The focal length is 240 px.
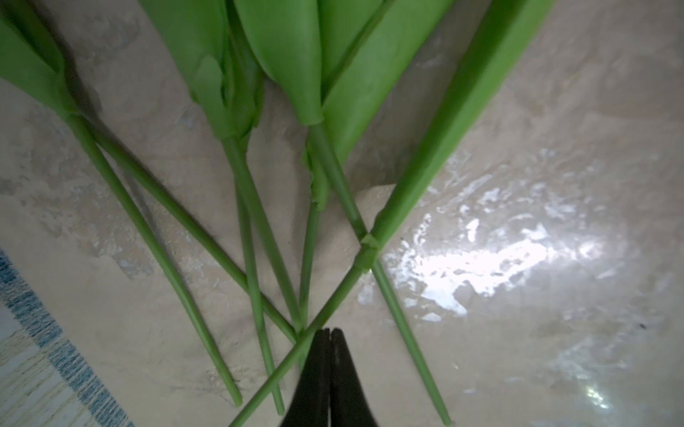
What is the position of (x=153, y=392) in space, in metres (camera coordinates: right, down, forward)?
(-0.136, 0.136, 0.186)

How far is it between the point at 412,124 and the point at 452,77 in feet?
0.06

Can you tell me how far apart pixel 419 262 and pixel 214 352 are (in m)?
0.14

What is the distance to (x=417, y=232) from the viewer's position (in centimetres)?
10.1

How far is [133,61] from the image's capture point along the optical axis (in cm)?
9.5

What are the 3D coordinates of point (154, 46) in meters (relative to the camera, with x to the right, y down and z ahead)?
(-0.066, -0.057, 0.091)

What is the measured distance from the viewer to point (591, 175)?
82 mm

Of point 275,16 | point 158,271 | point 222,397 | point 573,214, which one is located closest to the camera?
point 275,16

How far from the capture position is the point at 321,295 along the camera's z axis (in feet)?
0.40

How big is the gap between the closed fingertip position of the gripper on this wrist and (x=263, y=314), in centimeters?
5.4

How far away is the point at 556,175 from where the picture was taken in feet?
0.28

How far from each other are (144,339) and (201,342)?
45 mm

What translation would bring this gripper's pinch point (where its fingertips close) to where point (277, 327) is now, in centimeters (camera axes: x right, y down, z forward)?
(-2.8, 1.3, 4.2)

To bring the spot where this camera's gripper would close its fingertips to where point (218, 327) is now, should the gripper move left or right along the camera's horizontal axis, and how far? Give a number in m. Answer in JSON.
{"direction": "left", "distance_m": 0.066}

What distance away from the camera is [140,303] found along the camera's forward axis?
149 millimetres

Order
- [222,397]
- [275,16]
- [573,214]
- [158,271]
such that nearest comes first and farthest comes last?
[275,16] < [573,214] < [158,271] < [222,397]

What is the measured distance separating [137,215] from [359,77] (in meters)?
0.12

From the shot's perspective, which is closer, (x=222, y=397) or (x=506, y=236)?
(x=506, y=236)

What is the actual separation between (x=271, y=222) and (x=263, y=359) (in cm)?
8.9

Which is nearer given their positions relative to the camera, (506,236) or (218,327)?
(506,236)

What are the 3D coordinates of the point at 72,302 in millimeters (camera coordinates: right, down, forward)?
(-173, 61, 162)

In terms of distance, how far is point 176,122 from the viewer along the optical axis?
10.1 centimetres

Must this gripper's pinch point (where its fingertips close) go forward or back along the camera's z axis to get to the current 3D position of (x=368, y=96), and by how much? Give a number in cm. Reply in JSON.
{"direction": "back", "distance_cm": 2.6}

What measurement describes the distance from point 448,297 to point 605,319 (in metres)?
0.06

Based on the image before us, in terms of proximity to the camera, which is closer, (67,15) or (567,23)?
(567,23)

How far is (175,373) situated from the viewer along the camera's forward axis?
0.562 ft

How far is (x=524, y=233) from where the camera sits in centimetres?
9.4
